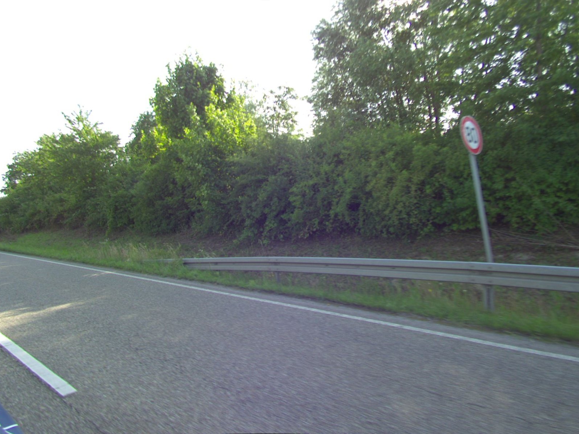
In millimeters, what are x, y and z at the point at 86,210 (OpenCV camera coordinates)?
(-13339, -418, 22912)

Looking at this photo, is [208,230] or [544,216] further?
[208,230]

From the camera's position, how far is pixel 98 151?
24035 millimetres

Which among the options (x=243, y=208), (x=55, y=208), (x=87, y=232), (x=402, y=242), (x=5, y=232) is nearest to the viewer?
(x=402, y=242)

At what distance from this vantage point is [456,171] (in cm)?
909

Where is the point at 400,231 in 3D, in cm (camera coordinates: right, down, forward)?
(298, 38, 996)

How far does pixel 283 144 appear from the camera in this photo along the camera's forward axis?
13103 millimetres

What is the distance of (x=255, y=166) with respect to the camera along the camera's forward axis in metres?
12.4

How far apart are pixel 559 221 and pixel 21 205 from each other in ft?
119

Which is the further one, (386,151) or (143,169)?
(143,169)

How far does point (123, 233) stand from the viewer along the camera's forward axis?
2047 centimetres

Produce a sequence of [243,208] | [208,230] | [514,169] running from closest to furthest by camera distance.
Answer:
[514,169]
[243,208]
[208,230]

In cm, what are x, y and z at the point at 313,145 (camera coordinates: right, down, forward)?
(89, -260, 1360)

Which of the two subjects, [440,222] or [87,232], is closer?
[440,222]

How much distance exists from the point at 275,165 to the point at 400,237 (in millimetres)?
4872

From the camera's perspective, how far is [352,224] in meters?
11.5

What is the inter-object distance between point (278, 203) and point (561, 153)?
24.5 feet

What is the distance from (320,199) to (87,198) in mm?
19472

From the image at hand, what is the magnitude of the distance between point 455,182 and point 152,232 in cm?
1395

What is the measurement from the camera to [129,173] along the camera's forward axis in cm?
2139

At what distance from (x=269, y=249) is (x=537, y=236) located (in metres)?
7.18

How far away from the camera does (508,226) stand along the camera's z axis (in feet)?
31.0

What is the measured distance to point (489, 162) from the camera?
9.73 meters
